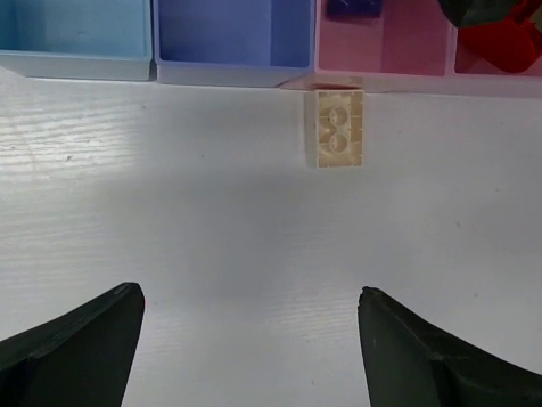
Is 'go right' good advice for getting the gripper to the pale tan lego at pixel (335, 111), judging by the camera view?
yes

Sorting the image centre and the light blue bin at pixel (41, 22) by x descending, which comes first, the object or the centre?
the centre

